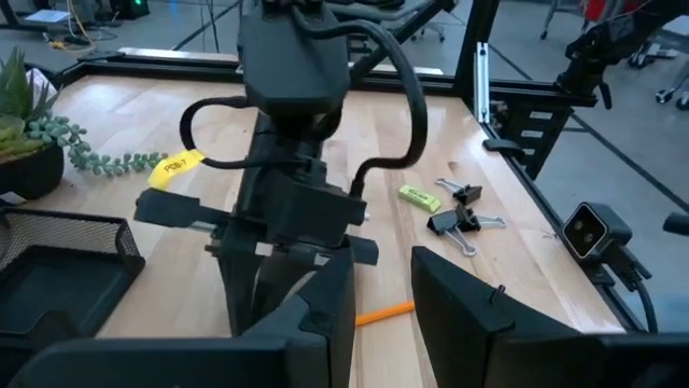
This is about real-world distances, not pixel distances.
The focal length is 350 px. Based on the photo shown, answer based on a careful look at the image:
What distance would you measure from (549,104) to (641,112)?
3.127m

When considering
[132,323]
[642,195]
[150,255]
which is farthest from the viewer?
[642,195]

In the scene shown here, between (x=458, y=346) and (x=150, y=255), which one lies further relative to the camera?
(x=150, y=255)

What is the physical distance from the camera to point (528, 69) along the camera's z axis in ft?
10.391

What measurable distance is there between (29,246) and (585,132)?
124.02 inches

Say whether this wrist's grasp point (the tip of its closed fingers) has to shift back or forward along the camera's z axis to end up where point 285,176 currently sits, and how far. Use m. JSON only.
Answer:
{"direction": "forward", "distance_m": 0.093}

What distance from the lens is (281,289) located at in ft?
0.681

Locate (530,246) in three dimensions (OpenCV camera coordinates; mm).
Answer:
(193, 51, 365)

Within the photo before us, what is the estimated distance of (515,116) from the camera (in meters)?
0.710

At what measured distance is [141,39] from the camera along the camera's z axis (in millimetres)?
3472

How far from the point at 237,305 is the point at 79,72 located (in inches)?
26.14

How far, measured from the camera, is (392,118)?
59.3 cm

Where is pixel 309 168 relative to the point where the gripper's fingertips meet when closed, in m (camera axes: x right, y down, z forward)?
(-0.033, -0.037, 0.104)

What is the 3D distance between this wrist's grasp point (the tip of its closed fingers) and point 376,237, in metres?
0.251

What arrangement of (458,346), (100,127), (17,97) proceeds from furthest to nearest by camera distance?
1. (100,127)
2. (17,97)
3. (458,346)

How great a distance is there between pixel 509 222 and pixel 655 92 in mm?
4272

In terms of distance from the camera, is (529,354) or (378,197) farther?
(378,197)

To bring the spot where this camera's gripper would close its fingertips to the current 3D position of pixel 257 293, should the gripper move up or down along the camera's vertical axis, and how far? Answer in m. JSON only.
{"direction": "down", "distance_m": 0.039}

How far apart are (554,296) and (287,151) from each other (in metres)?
0.273

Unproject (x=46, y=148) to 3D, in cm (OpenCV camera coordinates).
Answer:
(-30.4, -5.0, 34.8)

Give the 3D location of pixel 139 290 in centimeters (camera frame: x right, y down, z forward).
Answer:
(-17.4, 7.8, 28.9)

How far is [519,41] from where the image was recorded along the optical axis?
392.6 cm

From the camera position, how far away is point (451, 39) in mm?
3836

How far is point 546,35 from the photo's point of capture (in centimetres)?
418.8

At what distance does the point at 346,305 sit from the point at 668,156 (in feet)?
10.323

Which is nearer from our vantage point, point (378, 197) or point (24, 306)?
point (24, 306)

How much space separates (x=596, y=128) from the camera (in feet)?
8.647
